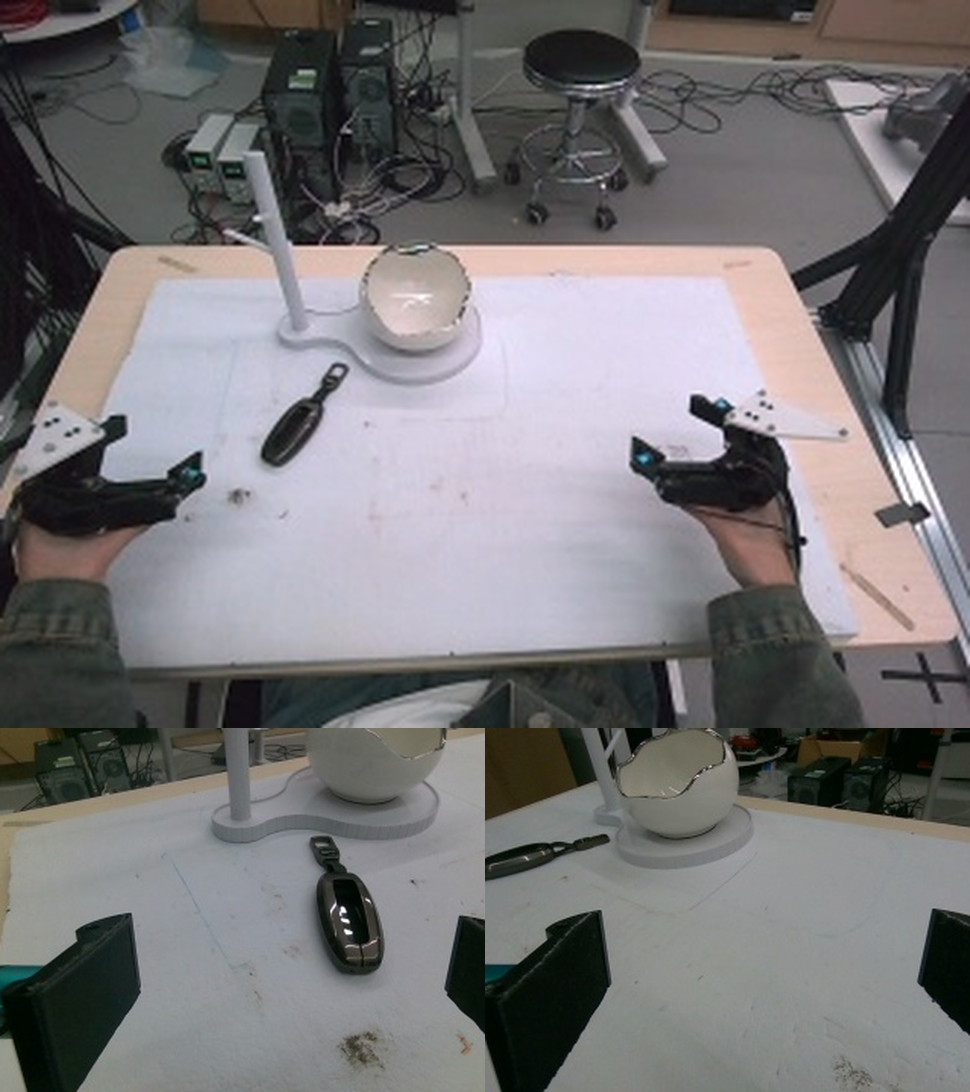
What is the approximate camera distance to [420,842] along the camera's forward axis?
1.007 feet

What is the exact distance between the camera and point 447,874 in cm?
27.2

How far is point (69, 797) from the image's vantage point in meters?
1.33

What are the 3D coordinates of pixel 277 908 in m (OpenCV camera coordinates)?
(0.027, -0.001, 0.248)

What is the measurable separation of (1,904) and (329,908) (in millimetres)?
272

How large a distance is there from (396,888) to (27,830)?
1.181ft

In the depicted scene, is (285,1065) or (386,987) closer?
(285,1065)

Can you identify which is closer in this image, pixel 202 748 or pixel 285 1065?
pixel 285 1065

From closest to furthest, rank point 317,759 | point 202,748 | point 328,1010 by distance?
point 328,1010 < point 317,759 < point 202,748

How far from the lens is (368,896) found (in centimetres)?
23.0

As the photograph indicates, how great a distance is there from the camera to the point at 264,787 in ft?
1.23

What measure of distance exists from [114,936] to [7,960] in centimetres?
18.7

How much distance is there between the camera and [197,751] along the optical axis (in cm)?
263.1

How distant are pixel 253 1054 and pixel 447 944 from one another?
15.2cm

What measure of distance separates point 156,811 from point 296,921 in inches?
8.58

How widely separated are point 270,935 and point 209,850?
11.8cm

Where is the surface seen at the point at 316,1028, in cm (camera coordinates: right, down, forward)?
(4.1, 6.5, 17.9)

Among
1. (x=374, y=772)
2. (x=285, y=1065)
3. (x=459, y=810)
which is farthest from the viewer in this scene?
(x=459, y=810)

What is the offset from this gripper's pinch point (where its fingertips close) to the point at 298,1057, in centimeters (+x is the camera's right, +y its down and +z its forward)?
(1.3, 6.9, 5.5)

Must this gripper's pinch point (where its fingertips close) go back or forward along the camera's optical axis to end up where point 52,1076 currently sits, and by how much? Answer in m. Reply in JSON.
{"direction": "back", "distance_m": 0.051}

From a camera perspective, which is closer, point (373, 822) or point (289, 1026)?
point (289, 1026)

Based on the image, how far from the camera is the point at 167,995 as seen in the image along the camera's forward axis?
0.20 metres

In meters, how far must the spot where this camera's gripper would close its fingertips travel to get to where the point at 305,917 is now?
0.13

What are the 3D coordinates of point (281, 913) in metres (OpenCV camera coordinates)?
(0.029, 0.003, 0.244)

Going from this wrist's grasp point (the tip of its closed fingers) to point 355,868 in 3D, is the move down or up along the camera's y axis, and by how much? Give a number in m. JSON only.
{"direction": "up", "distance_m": 0.044}

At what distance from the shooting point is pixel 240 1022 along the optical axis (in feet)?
0.60

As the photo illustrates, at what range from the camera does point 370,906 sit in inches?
8.82
